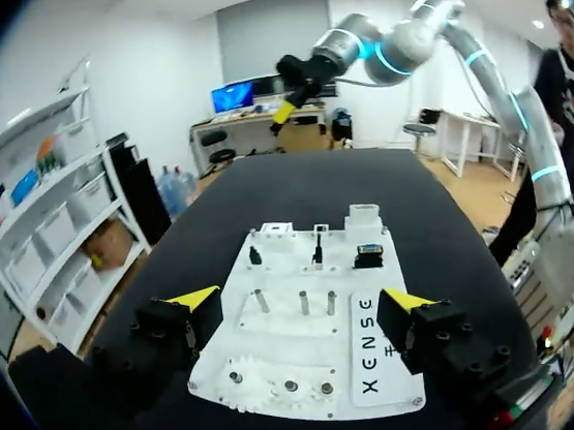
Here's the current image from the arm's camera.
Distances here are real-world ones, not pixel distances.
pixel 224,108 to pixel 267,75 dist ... 0.8 m
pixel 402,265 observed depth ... 0.3 m
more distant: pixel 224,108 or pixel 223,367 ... pixel 224,108
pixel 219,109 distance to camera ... 2.8 m
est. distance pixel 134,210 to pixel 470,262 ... 1.9 m
